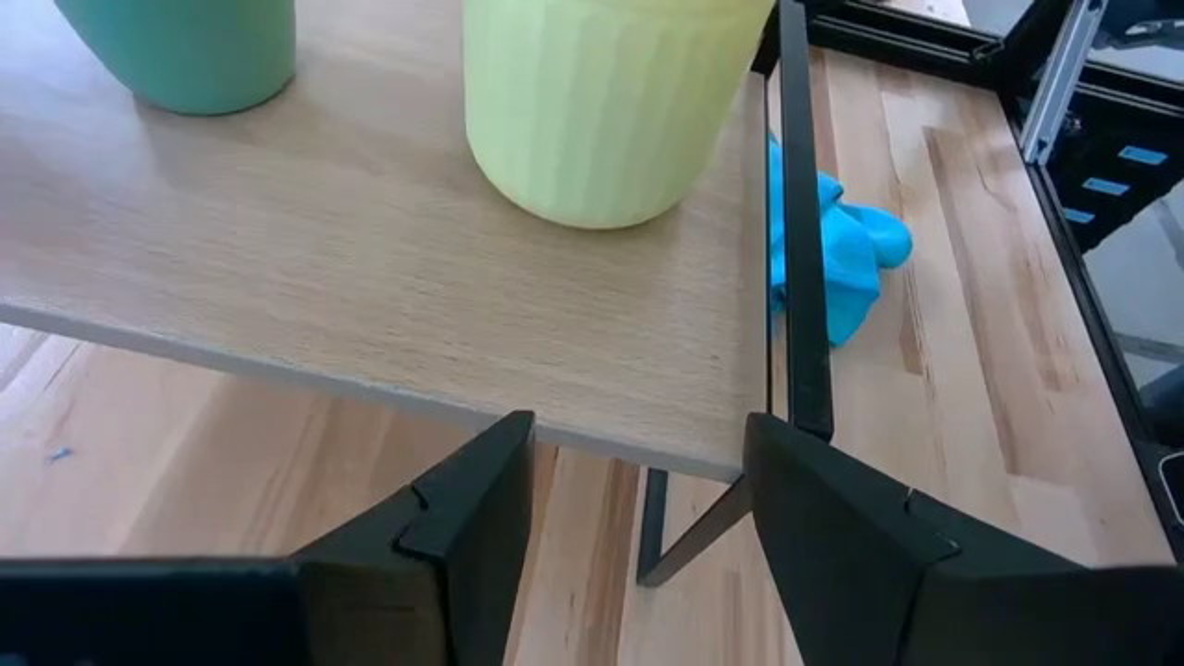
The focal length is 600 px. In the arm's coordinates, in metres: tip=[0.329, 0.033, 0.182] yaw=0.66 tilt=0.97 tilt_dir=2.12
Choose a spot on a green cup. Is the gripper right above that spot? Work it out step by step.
Green cup: pixel (198, 54)
Where the gripper would land: (552, 629)
Gap right in the picture ≈ -0.130 m
Gap up in the picture ≈ 0.129 m
Picture right, in the arm's axes = (cos(yaw), sin(yaw)) = (cos(0.66), sin(0.66)) = (0.790, 0.613)
Picture up, in the arm's axes = (-sin(yaw), cos(yaw)) = (-0.613, 0.790)
Move = gap right · picture right + gap up · picture up = -0.130 · (0.790, 0.613) + 0.129 · (-0.613, 0.790) = (-0.182, 0.022) m
Target = tip + move = (0.329, 0.033) + (-0.182, 0.022) = (0.147, 0.055) m
Length of the move = √((-0.182)² + 0.022²) = 0.183 m
Lined up (within 0.02 m)? 0.183 ≥ 0.02, so no
